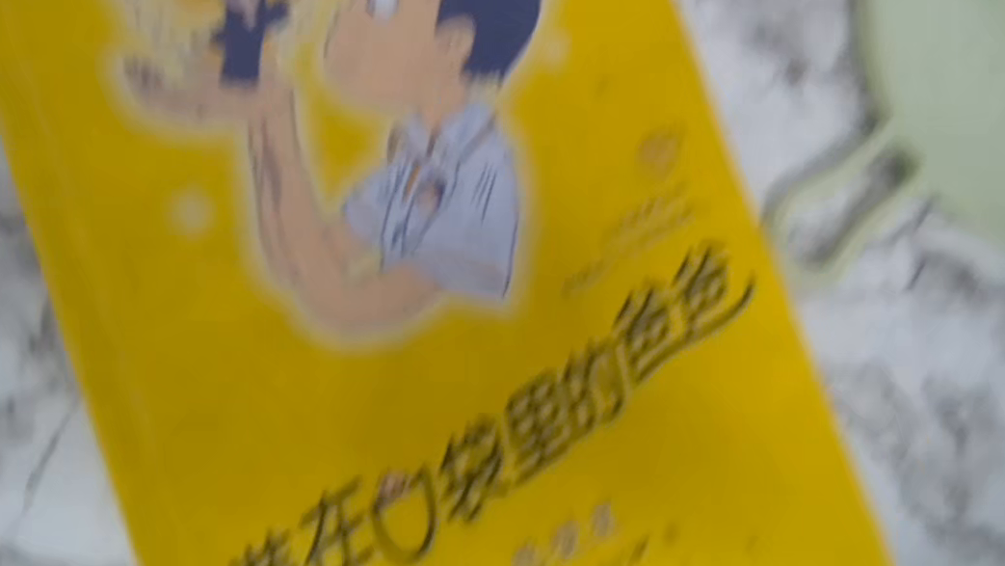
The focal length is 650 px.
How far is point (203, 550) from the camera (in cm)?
12.4
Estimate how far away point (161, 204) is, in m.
0.130
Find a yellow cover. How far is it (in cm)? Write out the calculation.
Location: (453, 392)
Opposite edges: (79, 375), (731, 164)
Span in pixels = √((731 - 79)² + (375 - 164)²) = 685 px
Real span ≈ 15.1 cm
Depth = focal length · real span / span in pixels = 650 · 15.1 / 685 = 14.3 cm
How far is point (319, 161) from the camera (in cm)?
13.9
